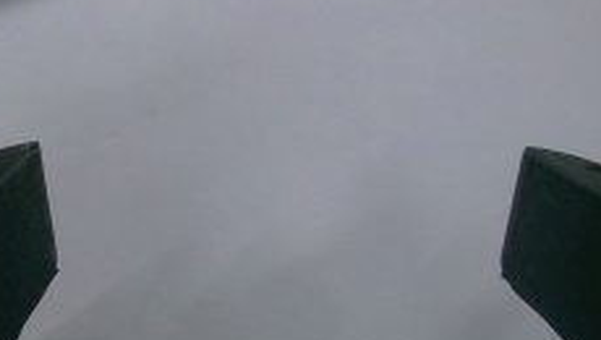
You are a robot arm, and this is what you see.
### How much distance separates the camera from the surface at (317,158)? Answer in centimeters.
around 15.1 cm

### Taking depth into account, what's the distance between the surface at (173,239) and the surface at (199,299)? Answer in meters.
around 0.016 m

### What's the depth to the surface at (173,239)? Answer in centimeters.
around 13.2 cm

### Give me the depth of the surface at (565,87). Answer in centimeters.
around 18.0 cm

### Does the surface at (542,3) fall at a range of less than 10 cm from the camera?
no

